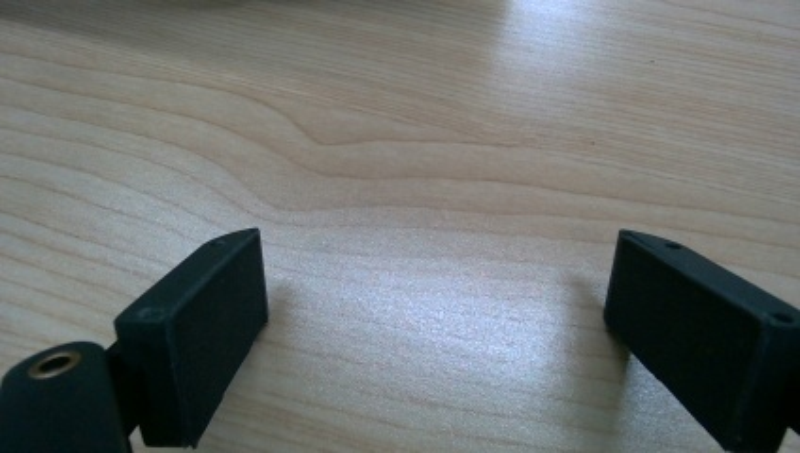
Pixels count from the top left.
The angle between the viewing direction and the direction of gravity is 28 degrees.
